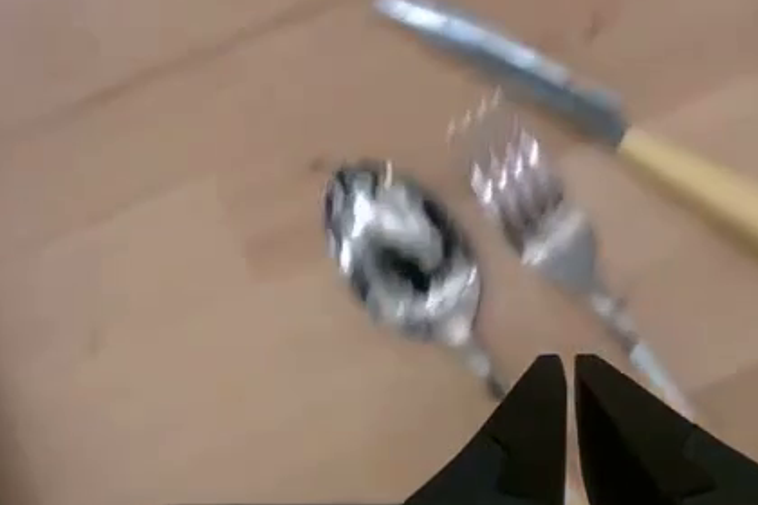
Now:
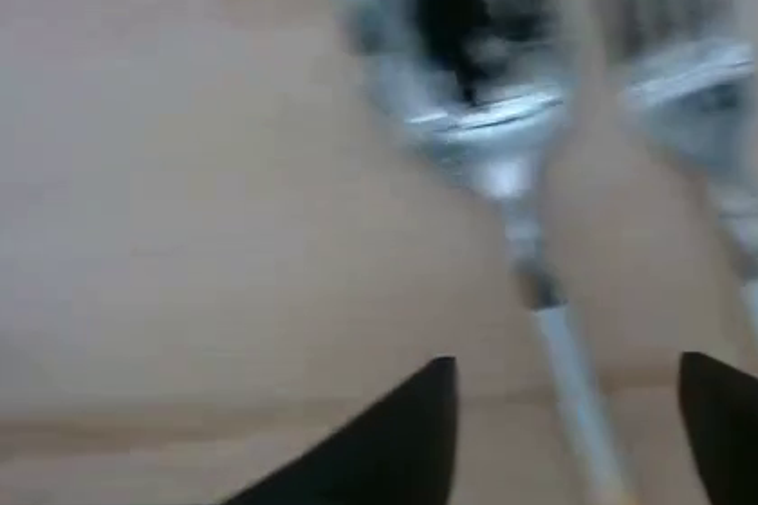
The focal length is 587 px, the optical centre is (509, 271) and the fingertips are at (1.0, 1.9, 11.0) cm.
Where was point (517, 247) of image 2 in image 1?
[478, 370]
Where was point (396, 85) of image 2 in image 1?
[378, 302]
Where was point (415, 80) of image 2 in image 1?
[389, 295]
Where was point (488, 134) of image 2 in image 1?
[439, 312]
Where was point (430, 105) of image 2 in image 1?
[401, 307]
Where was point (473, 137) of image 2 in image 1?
[431, 317]
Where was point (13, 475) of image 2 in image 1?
out of view
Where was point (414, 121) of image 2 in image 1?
[393, 319]
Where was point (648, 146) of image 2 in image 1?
[542, 287]
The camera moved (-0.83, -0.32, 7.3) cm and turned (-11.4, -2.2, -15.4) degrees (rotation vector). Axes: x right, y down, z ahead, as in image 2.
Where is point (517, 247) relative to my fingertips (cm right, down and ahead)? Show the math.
Match in image 1: (478, 370)
Lens distortion: small
Corrected for the turn = (478, 370) rotated by (11.4, 2.2, 15.4) degrees = (491, 245)
Disparity in x = 491 - 517 = -26 px
Pixels from centre = 491 - 509 = -18 px
Depth = (focal length * move right - pixels from centre * move ahead) / disparity = (587 * (-0.83) - (-18) * 7.3) / (-26) = (-487.21 - (-131.4)) / (-26) = -355.81 / (-26) = 13.7 cm
Right of the camera = (x - centre x) * depth / focal length = (517 - 509) * 13.7 / 587 = 0.2 cm
Down from the camera = (y - centre y) * depth / focal length = (247 - 271) * 13.7 / 587 = -0.6 cm
Offset = (right, down, depth) - fingertips = (0.2, -0.6, 13.7) - (1.0, 1.9, 11.0) = (-0.8, -2.5, 2.7) cm
Between the fingers? no
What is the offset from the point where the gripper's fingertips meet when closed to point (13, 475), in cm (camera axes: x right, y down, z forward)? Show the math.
Match in image 1: out of view, so can't triangulate
Depth by eye ~ 14.2 cm
Right of the camera ~ -12.2 cm
Down from the camera ~ 5.0 cm
Offset = (right, down, depth) - fingertips = (-12.2, 5.0, 14.2) - (1.0, 1.9, 11.0) = (-13.2, 3.1, 3.2) cm
Between the fingers? no
